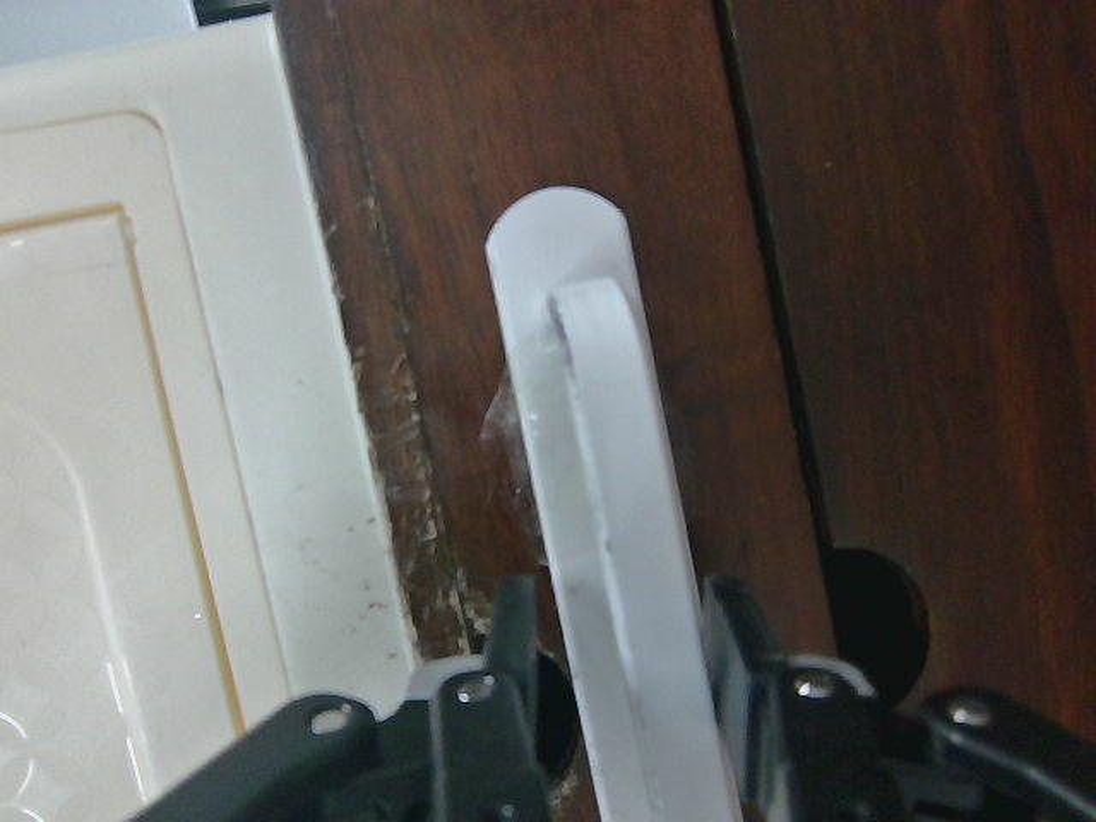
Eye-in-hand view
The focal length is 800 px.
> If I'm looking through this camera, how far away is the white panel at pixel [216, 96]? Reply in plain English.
6.6 inches, roughly.
